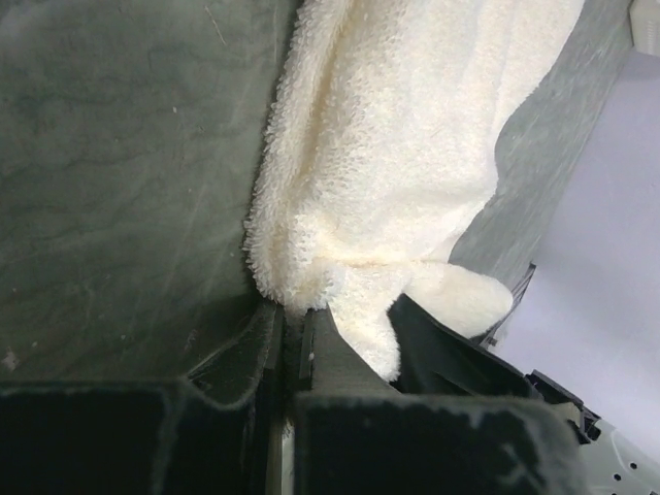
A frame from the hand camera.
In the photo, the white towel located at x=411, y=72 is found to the right of the gripper.
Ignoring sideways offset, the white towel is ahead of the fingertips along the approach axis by 3.3 centimeters.
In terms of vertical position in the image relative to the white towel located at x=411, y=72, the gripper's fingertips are further down.
